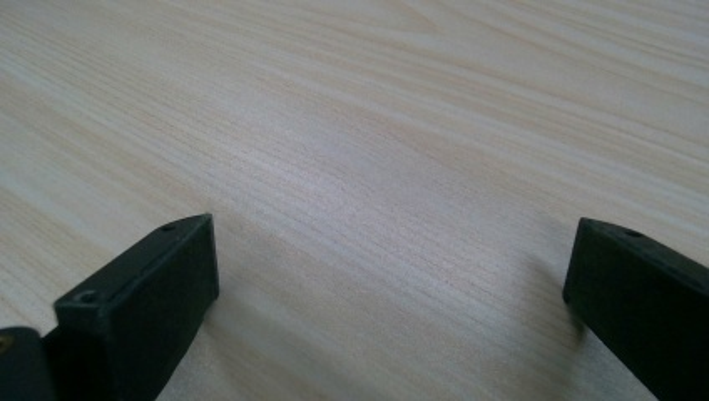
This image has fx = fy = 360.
- distance from camera to the point at (420, 126), in cm?
= 12.5
- What's the straight distance from the point at (668, 72) over to the point at (420, 126), in cm?
= 9.7
- Give the depth of the point at (530, 164) relative to the camera. Answer in cm.
= 11.9
